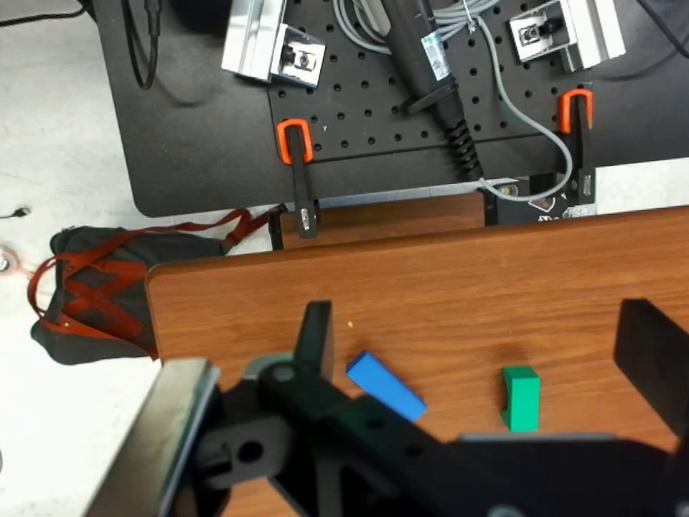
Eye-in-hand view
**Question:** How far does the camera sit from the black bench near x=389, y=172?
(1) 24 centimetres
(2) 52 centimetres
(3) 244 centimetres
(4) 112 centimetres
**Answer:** 2

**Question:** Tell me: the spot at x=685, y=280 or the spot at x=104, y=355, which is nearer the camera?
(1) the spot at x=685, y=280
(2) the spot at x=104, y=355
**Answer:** 1

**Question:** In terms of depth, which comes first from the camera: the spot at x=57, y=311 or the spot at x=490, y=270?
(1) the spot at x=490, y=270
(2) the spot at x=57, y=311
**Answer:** 1

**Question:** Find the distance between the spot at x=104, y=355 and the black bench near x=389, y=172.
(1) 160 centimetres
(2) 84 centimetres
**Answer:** 2

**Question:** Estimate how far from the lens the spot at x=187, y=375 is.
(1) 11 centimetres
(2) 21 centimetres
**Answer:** 1

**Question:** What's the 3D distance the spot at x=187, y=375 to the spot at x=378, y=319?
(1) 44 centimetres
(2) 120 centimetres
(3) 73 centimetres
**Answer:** 1

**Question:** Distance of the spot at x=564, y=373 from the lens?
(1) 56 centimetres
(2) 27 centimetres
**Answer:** 1

